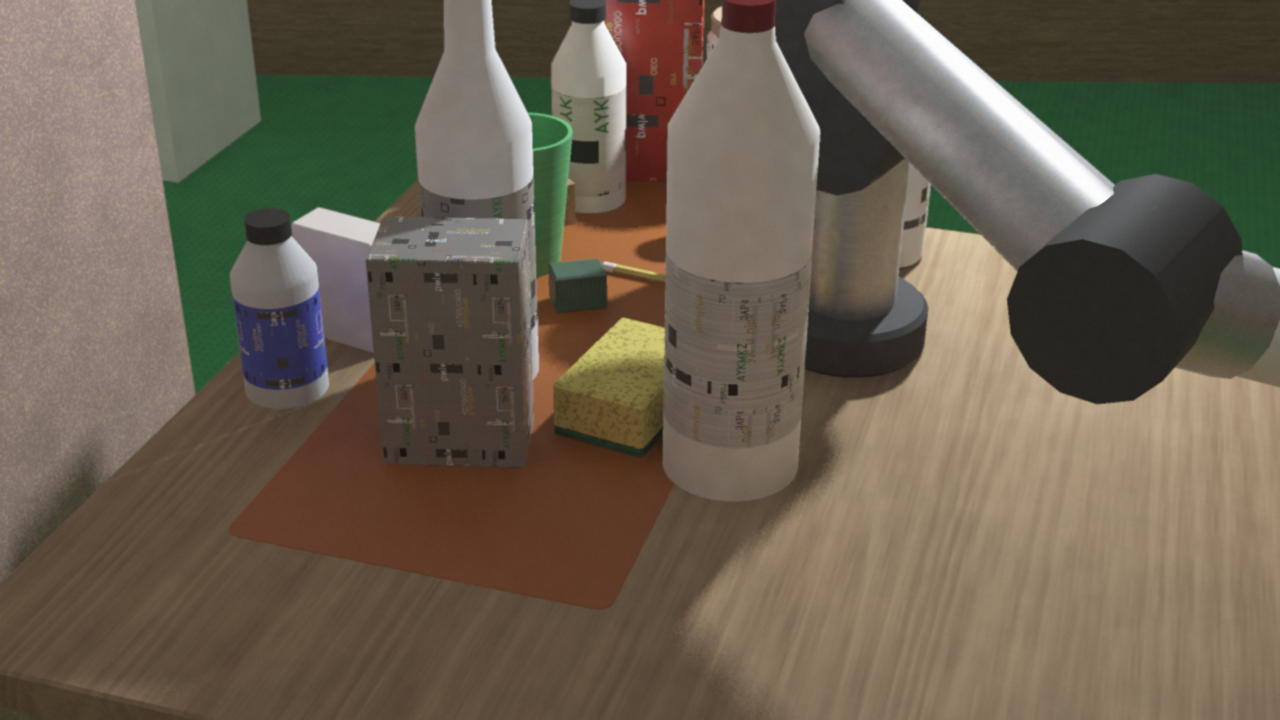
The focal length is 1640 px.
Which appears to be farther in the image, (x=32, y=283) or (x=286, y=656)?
(x=32, y=283)

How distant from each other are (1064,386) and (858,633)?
0.192 meters

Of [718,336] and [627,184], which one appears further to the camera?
[627,184]

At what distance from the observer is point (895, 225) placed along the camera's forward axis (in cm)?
113.7

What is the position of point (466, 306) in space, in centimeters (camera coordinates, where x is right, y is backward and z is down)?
(-10.6, -100.2, -3.3)

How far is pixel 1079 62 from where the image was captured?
4.058 m

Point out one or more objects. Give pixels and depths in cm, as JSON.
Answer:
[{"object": "block", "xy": [577, 285], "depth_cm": 123.0}, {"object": "bottle", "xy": [278, 315], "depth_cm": 108.6}]

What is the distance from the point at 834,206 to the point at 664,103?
12.97 inches

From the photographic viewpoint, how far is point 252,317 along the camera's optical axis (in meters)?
1.089

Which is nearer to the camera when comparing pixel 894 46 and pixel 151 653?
pixel 151 653

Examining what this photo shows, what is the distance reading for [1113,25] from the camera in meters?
4.010

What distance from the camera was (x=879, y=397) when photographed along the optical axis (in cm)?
113.9

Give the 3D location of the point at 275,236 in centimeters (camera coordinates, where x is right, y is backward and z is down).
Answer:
(-23.8, -107.3, -8.1)

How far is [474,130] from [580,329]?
0.225 m

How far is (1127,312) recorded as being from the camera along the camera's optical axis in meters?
0.789

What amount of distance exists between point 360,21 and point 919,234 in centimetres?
295.7

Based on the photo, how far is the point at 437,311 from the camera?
100.4cm

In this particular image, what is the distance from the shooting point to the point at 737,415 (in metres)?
0.998
